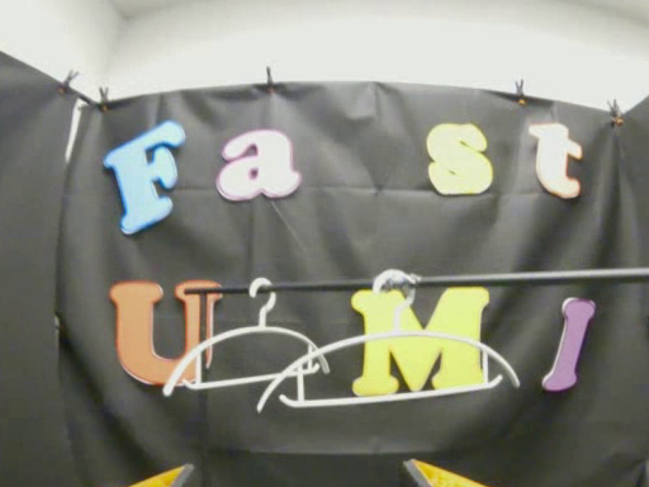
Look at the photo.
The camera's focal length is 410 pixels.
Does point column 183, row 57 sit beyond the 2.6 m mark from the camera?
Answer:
No.
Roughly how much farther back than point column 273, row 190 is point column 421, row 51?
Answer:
Roughly 0.39 m.
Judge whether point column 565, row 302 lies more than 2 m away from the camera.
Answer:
No.
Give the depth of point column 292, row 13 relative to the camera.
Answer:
Roughly 1.62 m.
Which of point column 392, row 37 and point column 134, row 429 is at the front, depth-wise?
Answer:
Point column 134, row 429.
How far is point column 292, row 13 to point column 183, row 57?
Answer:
Roughly 0.55 m.
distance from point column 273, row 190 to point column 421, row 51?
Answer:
Roughly 0.96 m.
